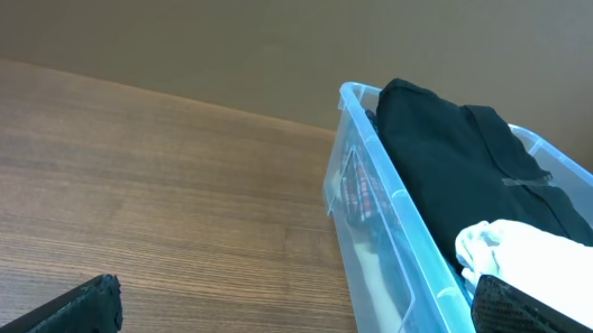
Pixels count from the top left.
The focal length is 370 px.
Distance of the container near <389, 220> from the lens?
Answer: 9.8 inches
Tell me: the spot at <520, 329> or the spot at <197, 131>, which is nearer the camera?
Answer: the spot at <520, 329>
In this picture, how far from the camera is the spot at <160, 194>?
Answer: 14.9 inches
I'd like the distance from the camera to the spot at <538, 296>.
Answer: 8.2 inches
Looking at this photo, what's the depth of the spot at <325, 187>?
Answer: 18.0 inches
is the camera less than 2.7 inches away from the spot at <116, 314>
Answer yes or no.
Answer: no
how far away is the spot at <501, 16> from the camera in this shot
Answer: 22.0 inches
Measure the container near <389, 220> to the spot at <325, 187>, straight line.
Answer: 8.3 inches
